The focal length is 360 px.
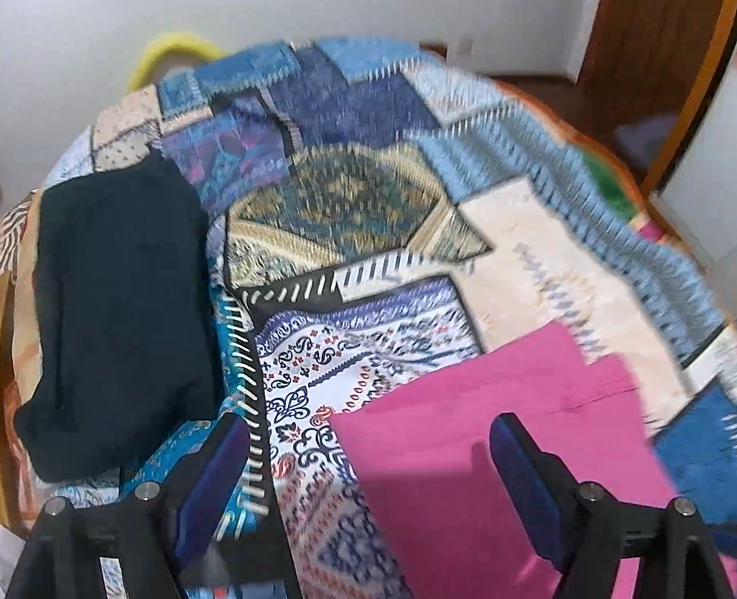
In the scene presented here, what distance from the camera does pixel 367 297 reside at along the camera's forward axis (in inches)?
10.42

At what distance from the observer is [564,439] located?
6.38 inches

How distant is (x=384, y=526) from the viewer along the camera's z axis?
0.15 metres

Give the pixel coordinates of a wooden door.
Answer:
(653, 35)

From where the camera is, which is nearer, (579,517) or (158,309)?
(579,517)

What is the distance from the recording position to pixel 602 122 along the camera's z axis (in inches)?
57.70

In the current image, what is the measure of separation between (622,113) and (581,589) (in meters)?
2.27

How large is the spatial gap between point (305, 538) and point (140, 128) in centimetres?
59.3

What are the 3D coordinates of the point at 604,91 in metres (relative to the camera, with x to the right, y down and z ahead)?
(1.354, -1.238, 1.478)

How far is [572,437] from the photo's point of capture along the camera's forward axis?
16.3cm

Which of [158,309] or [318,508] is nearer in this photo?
[318,508]

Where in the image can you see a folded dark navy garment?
[122,321]

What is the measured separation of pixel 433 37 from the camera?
4.213ft

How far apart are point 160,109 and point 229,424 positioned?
1.918 feet

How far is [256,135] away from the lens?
1.514ft

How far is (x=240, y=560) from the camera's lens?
13.7cm

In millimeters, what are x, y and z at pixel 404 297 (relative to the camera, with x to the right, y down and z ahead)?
(27, -2, 263)

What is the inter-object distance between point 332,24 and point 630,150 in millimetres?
1346

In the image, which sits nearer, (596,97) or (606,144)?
(606,144)
